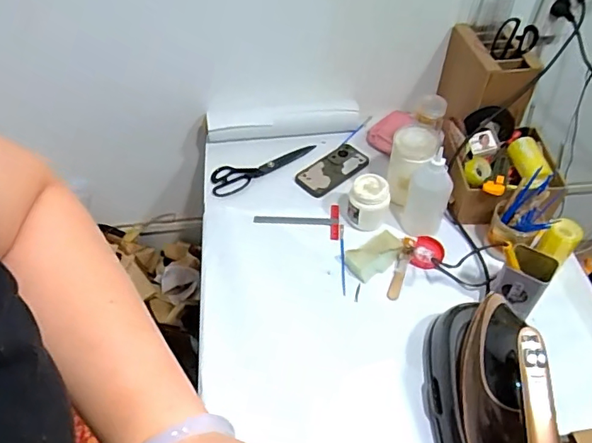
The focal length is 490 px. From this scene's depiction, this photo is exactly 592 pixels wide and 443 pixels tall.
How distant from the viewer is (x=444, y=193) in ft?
2.944

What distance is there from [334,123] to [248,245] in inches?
14.47

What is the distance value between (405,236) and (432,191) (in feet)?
0.337

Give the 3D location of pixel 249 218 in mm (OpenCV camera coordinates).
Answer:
(-94, -7, 1004)

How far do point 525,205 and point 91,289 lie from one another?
0.768 m

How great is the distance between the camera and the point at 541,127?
124.6 cm

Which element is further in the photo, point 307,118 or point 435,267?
point 307,118

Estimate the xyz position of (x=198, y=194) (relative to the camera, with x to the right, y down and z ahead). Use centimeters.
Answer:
(-26.4, -7.2, 133.2)

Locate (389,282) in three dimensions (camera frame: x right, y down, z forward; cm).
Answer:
(17.0, 11.2, 90.0)

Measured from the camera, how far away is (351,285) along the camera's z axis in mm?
895

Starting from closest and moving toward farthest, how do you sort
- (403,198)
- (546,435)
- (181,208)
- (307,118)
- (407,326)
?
(546,435)
(407,326)
(403,198)
(307,118)
(181,208)

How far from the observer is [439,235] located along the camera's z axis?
96.1 centimetres

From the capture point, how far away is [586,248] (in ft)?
5.324

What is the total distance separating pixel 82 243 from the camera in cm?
37.3

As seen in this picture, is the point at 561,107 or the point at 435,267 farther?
the point at 561,107

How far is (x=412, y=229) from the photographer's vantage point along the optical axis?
98.0 cm

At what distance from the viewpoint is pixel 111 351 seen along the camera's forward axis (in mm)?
341

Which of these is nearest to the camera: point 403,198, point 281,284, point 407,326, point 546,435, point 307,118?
point 546,435

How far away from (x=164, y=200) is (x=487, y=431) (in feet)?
3.266

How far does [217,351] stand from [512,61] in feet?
2.525

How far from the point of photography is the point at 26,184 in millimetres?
367

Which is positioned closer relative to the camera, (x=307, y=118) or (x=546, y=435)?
(x=546, y=435)

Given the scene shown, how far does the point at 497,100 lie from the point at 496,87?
2.8cm
